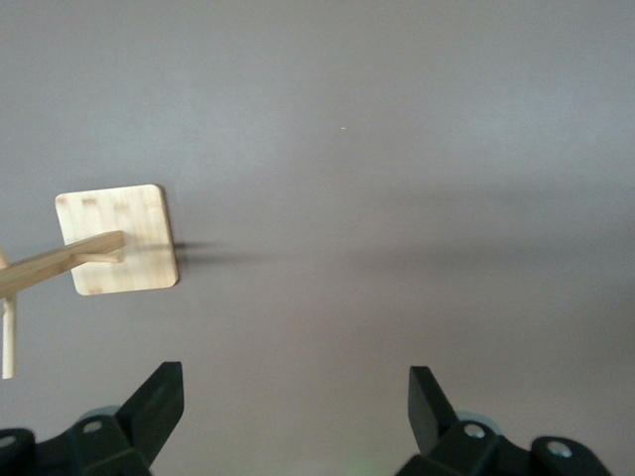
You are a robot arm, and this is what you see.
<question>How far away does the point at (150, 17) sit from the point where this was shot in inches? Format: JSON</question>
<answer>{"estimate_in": 20.9}</answer>
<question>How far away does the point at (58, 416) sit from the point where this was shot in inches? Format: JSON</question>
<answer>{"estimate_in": 25.8}</answer>
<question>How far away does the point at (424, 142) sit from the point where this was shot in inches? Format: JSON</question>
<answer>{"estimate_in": 22.3}</answer>
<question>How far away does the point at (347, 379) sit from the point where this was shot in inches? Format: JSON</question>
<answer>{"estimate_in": 25.3}</answer>
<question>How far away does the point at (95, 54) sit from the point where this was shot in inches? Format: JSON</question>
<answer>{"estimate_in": 21.2}</answer>
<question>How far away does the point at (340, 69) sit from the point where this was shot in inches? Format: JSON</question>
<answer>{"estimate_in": 21.5}</answer>
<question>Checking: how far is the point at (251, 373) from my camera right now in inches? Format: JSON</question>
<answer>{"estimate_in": 25.2}</answer>
